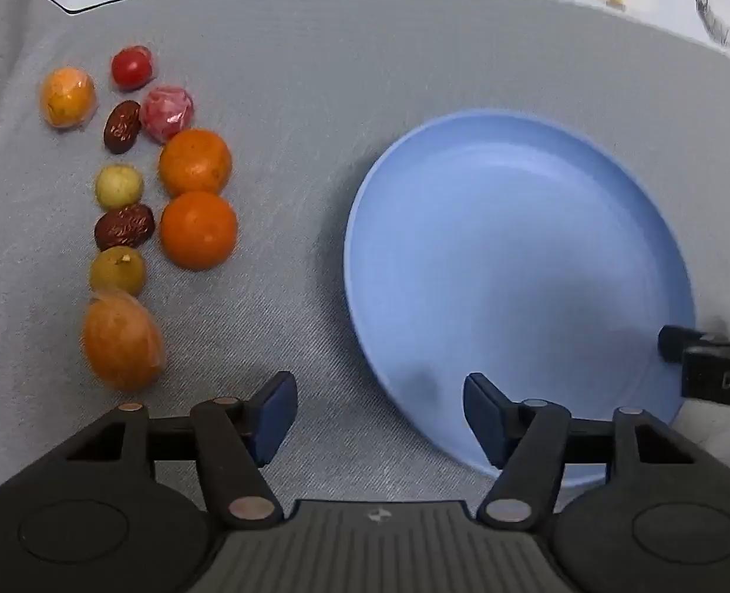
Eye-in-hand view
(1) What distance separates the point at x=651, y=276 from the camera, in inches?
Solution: ~8.7 in
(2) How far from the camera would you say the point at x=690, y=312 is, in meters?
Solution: ~0.198 m
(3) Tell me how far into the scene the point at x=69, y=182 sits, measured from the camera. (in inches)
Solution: ~8.0 in
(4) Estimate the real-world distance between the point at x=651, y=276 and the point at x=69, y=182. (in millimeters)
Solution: ~347 mm
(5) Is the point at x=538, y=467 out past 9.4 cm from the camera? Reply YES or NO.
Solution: NO
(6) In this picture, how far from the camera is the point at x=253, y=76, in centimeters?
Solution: ~24.6 cm
